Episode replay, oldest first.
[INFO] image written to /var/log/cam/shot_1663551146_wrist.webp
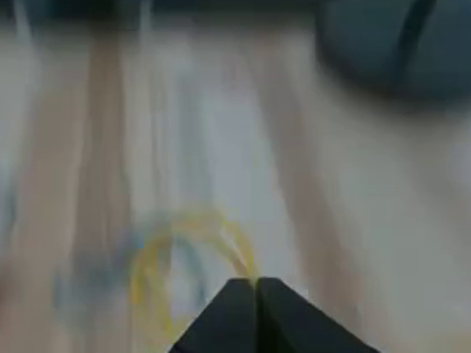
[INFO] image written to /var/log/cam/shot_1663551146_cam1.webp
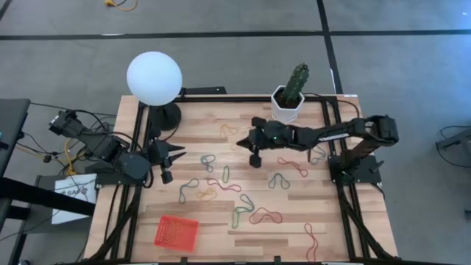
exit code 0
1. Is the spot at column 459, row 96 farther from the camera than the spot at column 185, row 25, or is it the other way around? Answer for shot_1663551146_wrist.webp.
My answer is the spot at column 185, row 25.
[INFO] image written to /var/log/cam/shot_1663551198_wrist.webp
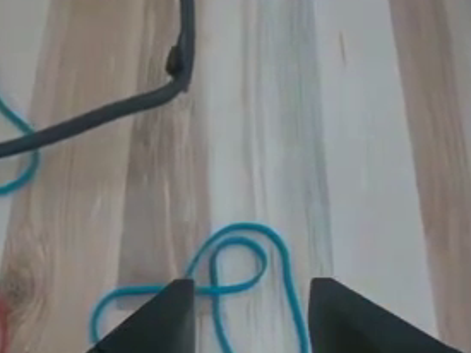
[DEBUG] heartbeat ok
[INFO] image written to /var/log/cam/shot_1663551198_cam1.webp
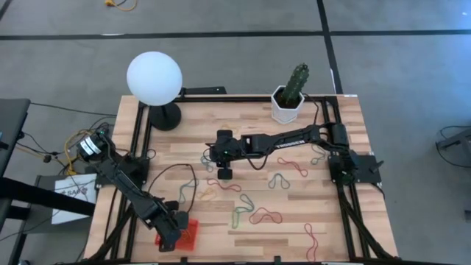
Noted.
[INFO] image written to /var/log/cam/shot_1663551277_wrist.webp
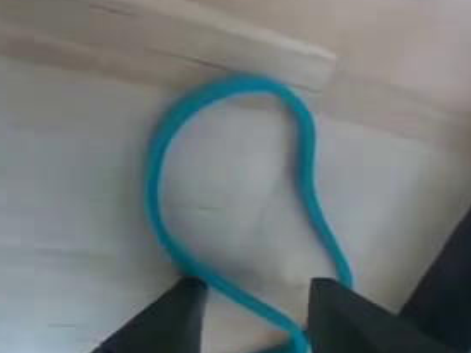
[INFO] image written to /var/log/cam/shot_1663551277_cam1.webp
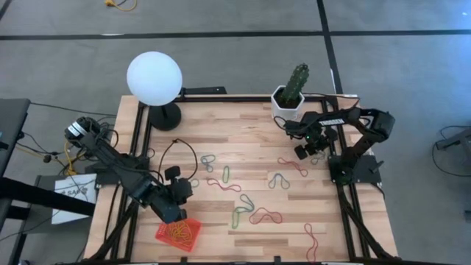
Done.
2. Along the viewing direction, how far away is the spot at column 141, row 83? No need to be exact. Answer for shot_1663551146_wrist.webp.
Around 44 centimeters.
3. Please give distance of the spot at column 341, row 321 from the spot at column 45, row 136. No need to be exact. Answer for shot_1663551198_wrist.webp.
17 centimeters
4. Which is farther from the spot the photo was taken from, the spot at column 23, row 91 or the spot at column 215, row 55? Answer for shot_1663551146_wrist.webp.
It would be the spot at column 215, row 55.
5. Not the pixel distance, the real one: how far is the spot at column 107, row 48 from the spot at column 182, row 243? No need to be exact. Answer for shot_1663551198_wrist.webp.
Approximately 10 centimeters.
